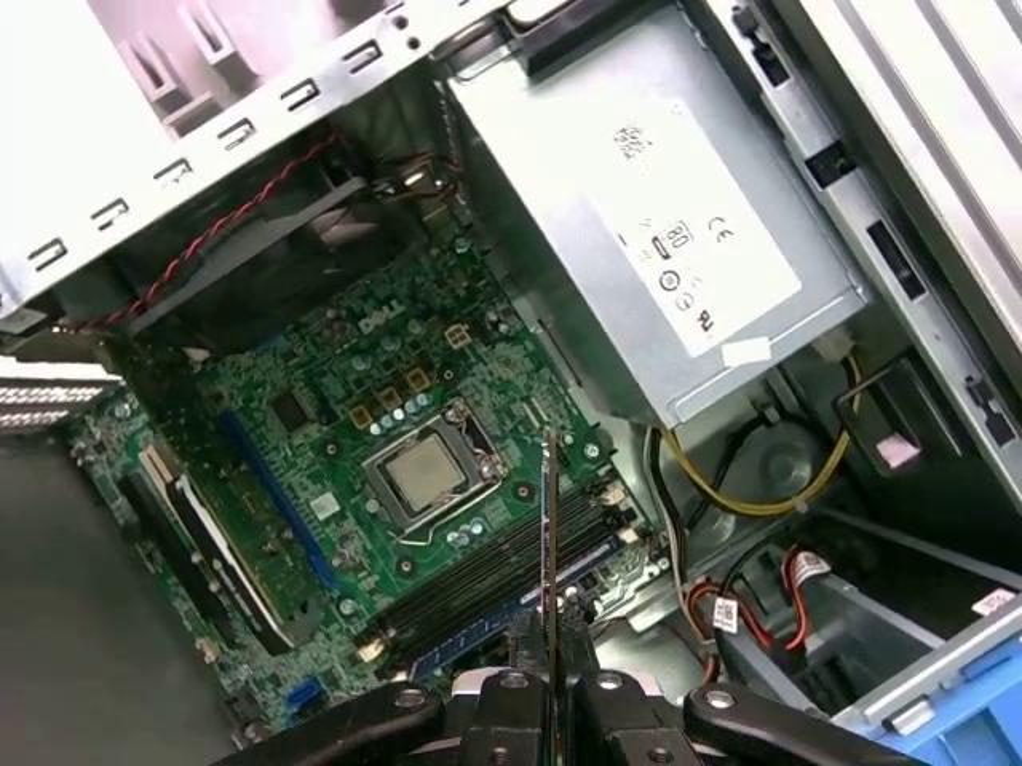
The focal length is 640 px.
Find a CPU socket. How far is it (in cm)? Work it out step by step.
Pixel: (441, 466)
Opposite edges: (381, 507), (487, 435)
Apparent span = √((487 − 381)² + (507 − 435)²) = 128 px
Physical span ≈ 6.8 cm
Depth = focal length × physical span / apparent span = 640 × 6.8 / 128 = 34.0 cm
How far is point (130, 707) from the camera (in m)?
0.283
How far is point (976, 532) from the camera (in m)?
0.235
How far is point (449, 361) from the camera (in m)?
0.343
